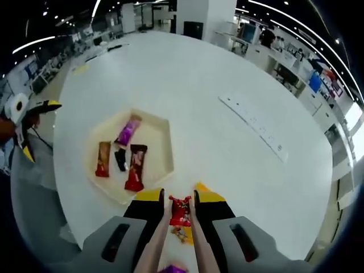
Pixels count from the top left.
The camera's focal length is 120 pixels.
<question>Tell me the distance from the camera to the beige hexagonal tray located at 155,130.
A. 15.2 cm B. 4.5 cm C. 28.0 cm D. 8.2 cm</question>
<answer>C</answer>
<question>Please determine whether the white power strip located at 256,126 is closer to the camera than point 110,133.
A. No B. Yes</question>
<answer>A</answer>
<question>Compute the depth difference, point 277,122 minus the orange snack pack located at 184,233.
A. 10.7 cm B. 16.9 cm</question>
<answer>B</answer>
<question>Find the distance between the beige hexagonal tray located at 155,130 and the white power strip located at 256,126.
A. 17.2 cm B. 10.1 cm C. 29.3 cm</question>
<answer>C</answer>
